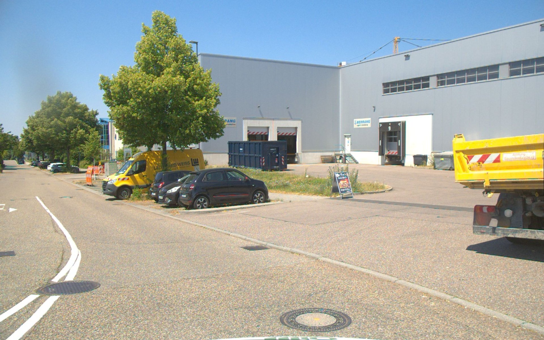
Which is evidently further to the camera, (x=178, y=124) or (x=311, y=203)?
(x=178, y=124)

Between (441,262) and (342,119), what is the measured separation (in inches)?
1978

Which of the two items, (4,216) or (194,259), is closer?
(194,259)

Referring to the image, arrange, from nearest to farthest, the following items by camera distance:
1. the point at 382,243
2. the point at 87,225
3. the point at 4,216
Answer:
the point at 382,243, the point at 87,225, the point at 4,216

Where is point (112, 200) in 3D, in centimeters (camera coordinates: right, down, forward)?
(-915, 177, 2544)

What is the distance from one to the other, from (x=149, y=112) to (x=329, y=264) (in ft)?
54.9

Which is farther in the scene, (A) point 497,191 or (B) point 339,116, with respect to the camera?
(B) point 339,116

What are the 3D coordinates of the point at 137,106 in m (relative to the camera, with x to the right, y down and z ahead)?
(-6.82, -2.82, 22.45)

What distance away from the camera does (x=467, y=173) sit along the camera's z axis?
7.27 m

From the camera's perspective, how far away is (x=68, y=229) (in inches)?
507

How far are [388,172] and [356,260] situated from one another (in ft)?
90.9

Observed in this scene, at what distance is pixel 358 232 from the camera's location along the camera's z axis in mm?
10658

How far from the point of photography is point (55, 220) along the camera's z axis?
15.4 metres

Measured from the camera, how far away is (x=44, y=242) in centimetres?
1045

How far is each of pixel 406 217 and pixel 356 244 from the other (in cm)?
404

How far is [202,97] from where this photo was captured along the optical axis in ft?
83.0

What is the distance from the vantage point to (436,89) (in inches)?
1733

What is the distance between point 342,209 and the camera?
15.0 m

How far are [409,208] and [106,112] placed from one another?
15.3 metres

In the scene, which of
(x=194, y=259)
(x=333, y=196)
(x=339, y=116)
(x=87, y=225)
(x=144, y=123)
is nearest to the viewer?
(x=194, y=259)

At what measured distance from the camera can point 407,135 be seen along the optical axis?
47.4 meters

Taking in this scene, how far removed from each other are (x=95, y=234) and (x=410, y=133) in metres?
40.2

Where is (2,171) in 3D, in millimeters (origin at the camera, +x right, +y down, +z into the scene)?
(-44456, 606, 74154)
